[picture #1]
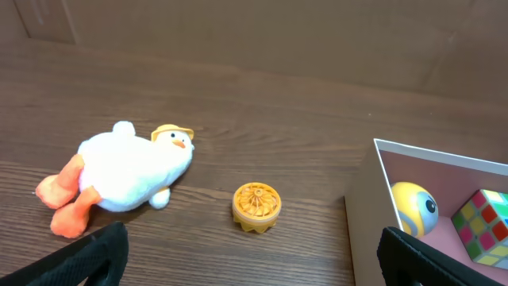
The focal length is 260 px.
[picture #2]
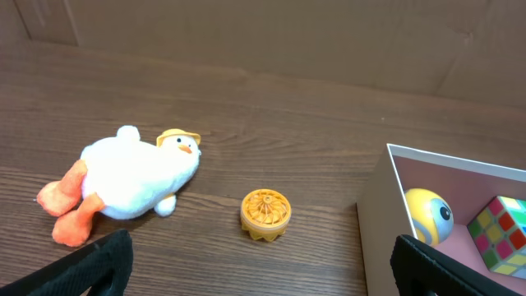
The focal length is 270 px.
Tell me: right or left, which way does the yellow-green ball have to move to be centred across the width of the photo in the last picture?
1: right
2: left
2

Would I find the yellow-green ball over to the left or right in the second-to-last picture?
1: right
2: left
1

